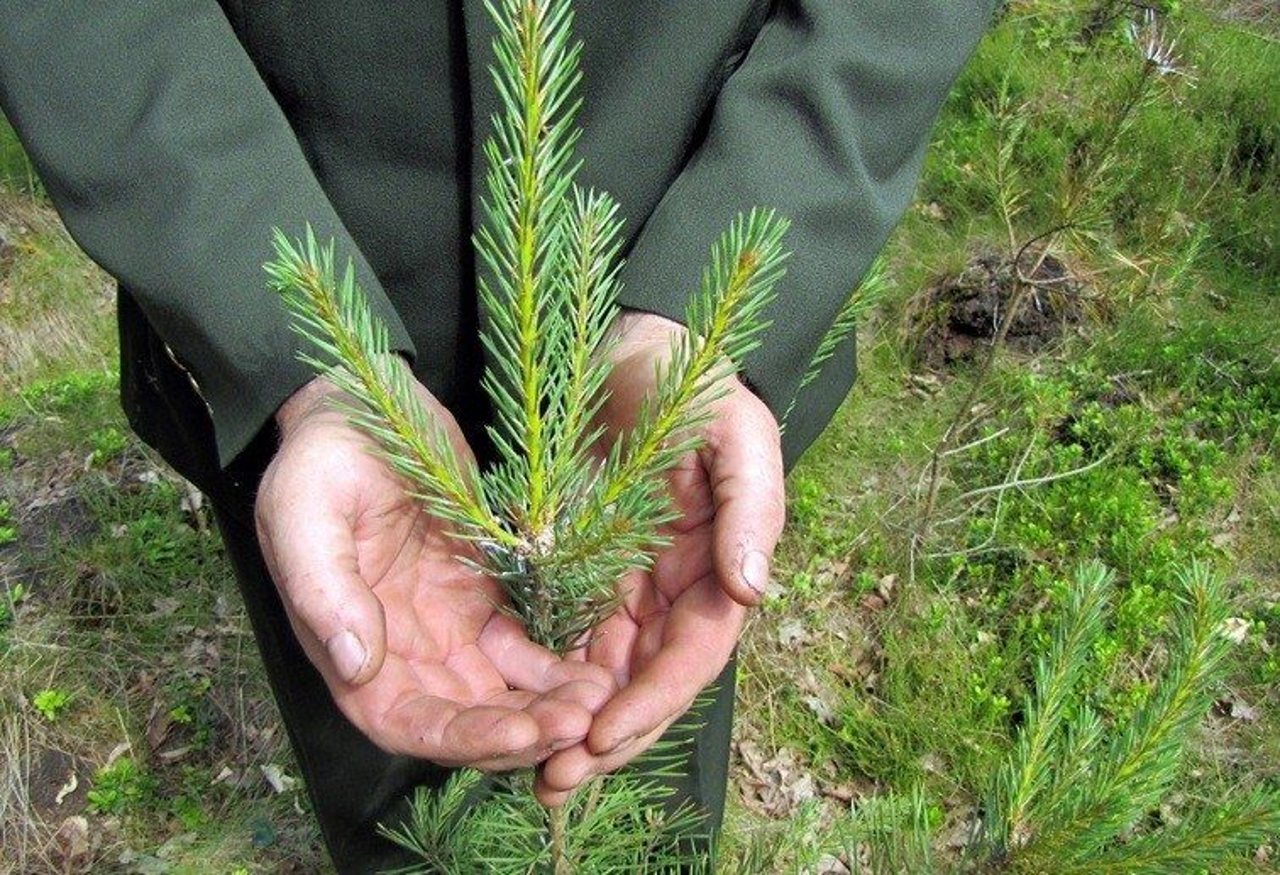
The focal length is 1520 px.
How far away from the viewer does the small plant at x=1091, y=764 sit (cm)? Use a full sentence.
Seen from the camera, the small plant at x=1091, y=764 lies at a depth of 96.7 cm.
